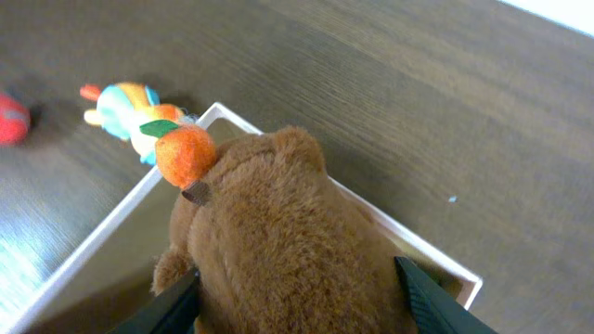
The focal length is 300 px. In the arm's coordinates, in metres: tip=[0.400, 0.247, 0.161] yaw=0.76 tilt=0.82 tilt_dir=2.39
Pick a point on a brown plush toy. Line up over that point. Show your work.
Brown plush toy: pixel (283, 245)
Going straight down, the gripper lands at: (293, 276)
Gap right in the image ~ -0.001 m
Gap up in the image ~ 0.006 m
Image right, in the arm's axes = (cos(yaw), sin(yaw)) = (cos(0.76), sin(0.76)) = (0.725, 0.689)
Image up, in the arm's axes = (-sin(yaw), cos(yaw)) = (-0.689, 0.725)
Move = gap right * image right + gap up * image up = -0.001 * (0.725, 0.689) + 0.006 * (-0.689, 0.725) = (-0.005, 0.004) m
Target = tip + move = (0.400, 0.247) + (-0.005, 0.004) = (0.395, 0.251) m
Distance to move = sqrt((-0.005)**2 + 0.004**2) = 0.006 m
Lined up already (within 0.02 m)? 0.006 < 0.02, so yes
